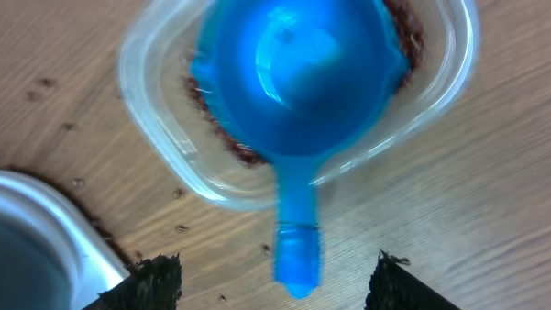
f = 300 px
<question>The blue scoop at (295,83): how far above or below the gripper axis, as the wrist camera sees it in millimetres?</question>
<answer>up by 41</answer>
<question>Side offset from my fingertips to the blue scoop at (295,83) in millimetres?</question>
<answer>right by 9</answer>
<question>How much does the wrist need to advance for the fingertips to be even with the blue scoop at (295,83) in millimetres?</question>
<answer>113</answer>
